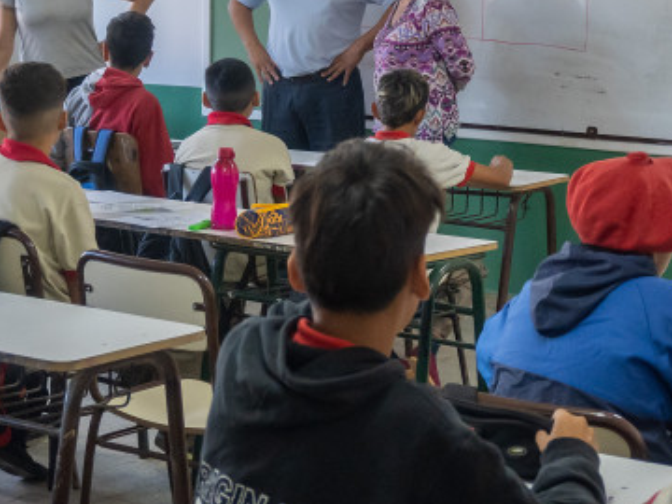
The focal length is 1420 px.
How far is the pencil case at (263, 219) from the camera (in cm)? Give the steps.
Edge pixels: (235, 222), (292, 220)
Physical span ≈ 15.3 cm
Apparent span = sqrt((292 - 235)^2 + (222 - 220)^2) = 57 px
Distance from the camera = focal length * physical span / apparent span = 1420 * 15.3 / 57 = 381.2 cm
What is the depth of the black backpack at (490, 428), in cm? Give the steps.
Edge pixels: (441, 388), (549, 428)
Physical span ≈ 15.3 cm
Apparent span = sqrt((549 - 441)^2 + (428 - 388)^2) = 115 px
Distance from the camera = focal length * physical span / apparent span = 1420 * 15.3 / 115 = 188.9 cm
